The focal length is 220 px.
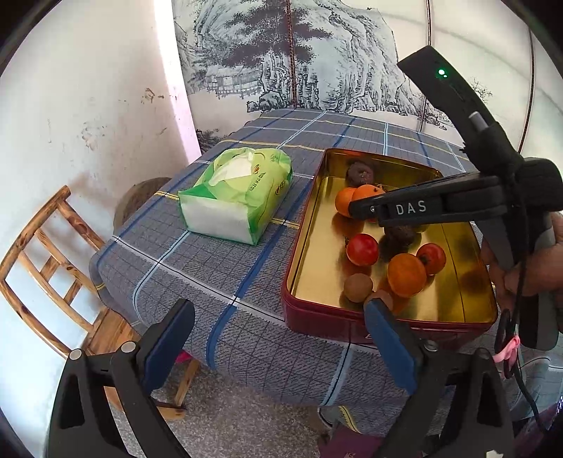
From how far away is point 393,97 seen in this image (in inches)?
22.60

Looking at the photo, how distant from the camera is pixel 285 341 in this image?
0.503ft

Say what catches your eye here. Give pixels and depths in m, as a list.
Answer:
- worktop (197, 261): 0.213 m

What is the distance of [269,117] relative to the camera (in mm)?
588

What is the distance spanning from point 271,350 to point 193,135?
1049 mm

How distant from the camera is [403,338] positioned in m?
0.069

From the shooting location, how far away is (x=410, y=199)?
0.099 metres

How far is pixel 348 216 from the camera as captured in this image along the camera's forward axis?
22.6 centimetres

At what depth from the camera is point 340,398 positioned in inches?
4.72

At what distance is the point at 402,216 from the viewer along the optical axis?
0.350 feet

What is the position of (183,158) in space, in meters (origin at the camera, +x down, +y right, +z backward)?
(-0.408, -0.490, -0.970)

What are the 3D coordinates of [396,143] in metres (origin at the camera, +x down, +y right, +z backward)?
(-0.224, 0.276, -0.422)

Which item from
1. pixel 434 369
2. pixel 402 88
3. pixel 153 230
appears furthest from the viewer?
pixel 402 88

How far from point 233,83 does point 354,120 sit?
50.7 cm

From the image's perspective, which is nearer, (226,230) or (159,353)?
(159,353)

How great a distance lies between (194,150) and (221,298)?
1013 mm

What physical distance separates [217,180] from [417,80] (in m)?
0.194

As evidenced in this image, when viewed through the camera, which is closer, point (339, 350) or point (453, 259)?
point (339, 350)
